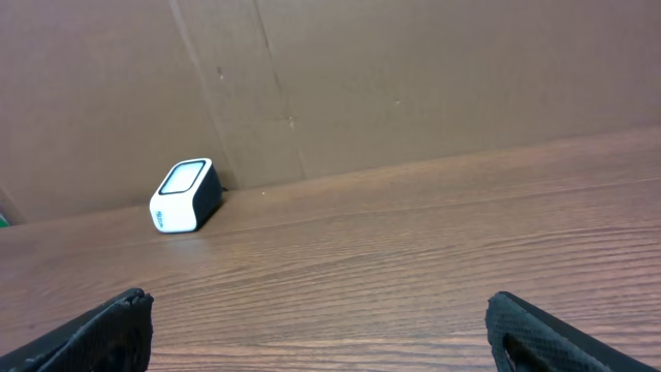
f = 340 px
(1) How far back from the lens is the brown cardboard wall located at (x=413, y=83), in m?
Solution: 0.560 meters or so.
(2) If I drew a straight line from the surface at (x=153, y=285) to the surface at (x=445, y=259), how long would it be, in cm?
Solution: Approximately 38.0 centimeters.
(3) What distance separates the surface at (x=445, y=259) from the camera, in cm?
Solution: 37.0 centimeters from the camera.
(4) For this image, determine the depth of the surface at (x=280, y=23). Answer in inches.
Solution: Approximately 21.5 inches.
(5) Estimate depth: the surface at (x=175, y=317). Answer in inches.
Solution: The surface at (x=175, y=317) sits about 15.2 inches away.
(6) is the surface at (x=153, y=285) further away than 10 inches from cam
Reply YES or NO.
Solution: YES
